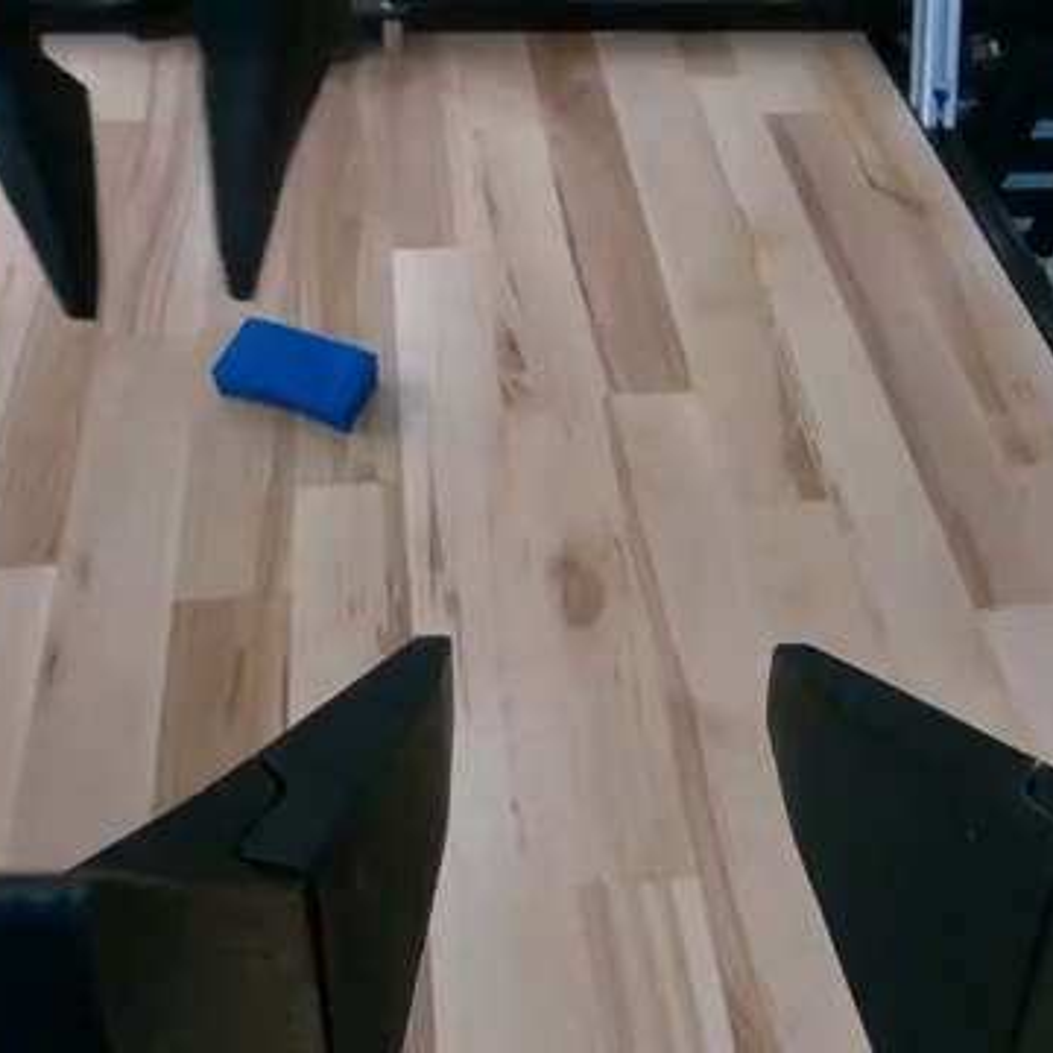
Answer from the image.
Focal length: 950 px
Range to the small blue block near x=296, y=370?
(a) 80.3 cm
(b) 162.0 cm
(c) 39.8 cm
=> c
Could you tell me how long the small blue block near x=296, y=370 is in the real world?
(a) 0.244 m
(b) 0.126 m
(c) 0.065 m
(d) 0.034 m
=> c
